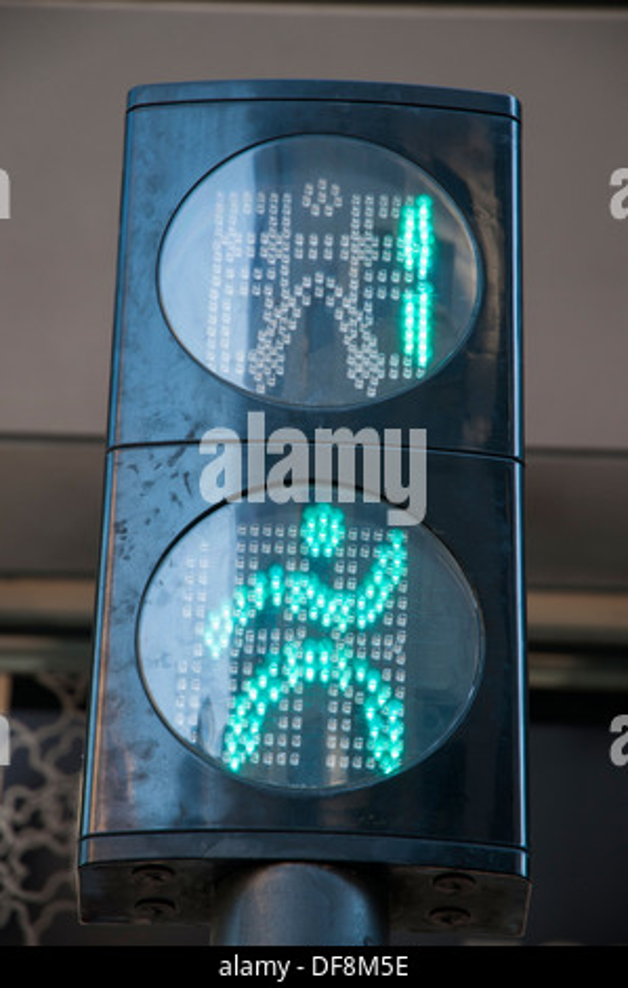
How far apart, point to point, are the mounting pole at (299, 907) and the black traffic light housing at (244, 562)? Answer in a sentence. The distance is about 0.21 m.
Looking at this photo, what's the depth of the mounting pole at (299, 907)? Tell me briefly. About 1.36 m.
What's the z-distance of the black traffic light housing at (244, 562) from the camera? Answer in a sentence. It's roughly 1.44 m from the lens.
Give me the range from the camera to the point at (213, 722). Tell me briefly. Looks like 1.41 m.
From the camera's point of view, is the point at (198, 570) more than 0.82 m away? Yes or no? yes
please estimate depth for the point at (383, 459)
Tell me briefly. Looks like 1.46 m.
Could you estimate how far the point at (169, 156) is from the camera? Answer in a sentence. I'd estimate 1.56 m.
